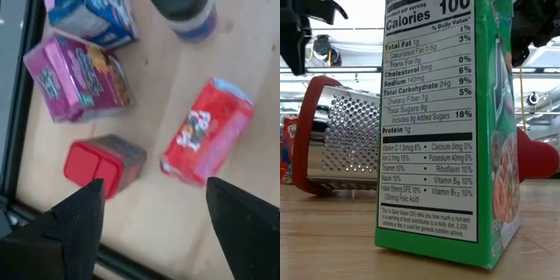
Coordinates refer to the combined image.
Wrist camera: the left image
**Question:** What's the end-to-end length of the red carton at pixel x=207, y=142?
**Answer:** 2.8 inches

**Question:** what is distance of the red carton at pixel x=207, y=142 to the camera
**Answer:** 6.4 inches

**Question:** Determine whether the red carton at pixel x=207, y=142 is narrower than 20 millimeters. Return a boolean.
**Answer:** false

